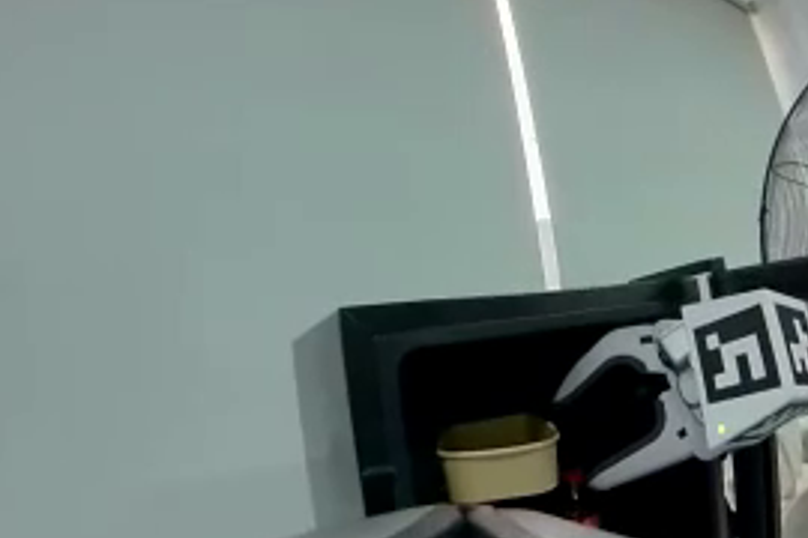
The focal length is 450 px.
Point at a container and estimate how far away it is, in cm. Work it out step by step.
Pixel: (501, 461)
Edges: (443, 469), (555, 451)
Span in pixels = √((555 - 443)² + (469 - 451)²) = 113 px
Real span ≈ 9.9 cm
Depth = focal length · real span / span in pixels = 450 · 9.9 / 113 = 39.4 cm
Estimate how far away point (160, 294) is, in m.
0.75
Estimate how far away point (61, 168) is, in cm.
69.0
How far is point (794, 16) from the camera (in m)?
1.76
